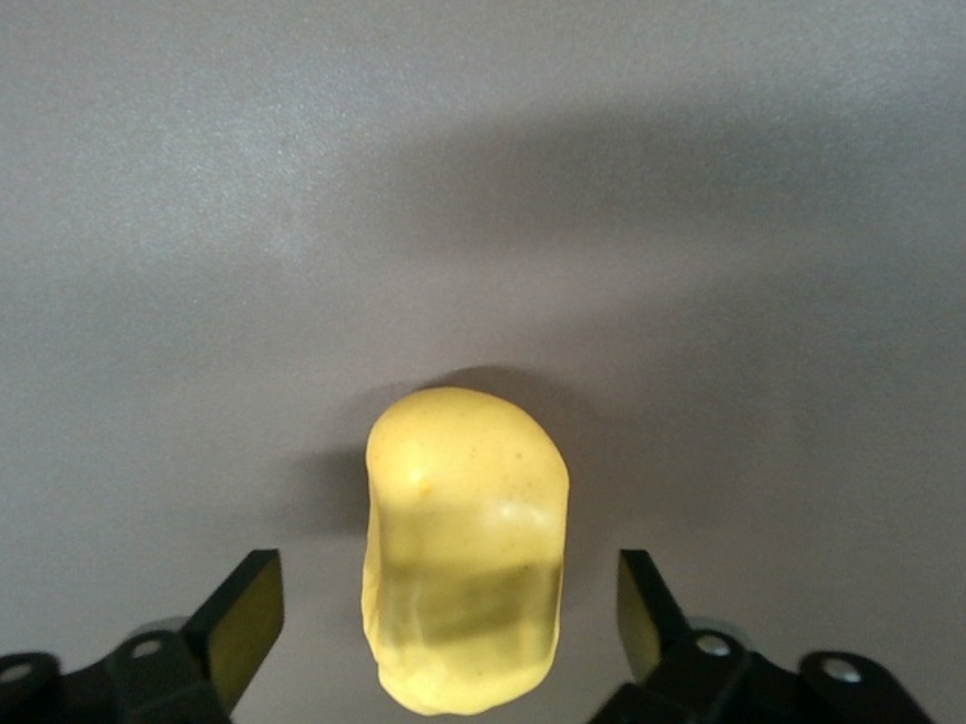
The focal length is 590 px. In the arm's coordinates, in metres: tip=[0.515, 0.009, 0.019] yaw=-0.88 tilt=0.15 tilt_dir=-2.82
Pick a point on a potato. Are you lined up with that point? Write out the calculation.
Potato: pixel (465, 528)
Spot straight below the gripper: (450, 589)
Error right in the picture ≈ 0.007 m
Error up in the picture ≈ 0.027 m
Picture right, in the arm's axes = (cos(yaw), sin(yaw)) = (cos(-0.88), sin(-0.88)) = (0.637, -0.771)
Picture up, in the arm's axes = (-sin(yaw), cos(yaw)) = (0.771, 0.637)
Move = error right × picture right + error up × picture up = 0.007 × (0.637, -0.771) + 0.027 × (0.771, 0.637) = (0.025, 0.012) m
Goal = tip + move = (0.515, 0.009) + (0.025, 0.012) = (0.540, 0.021) m
Length of the move = √(0.025² + 0.012²) = 0.028 m
Lined up (within 0.02 m)? 0.028 ≥ 0.02, so no
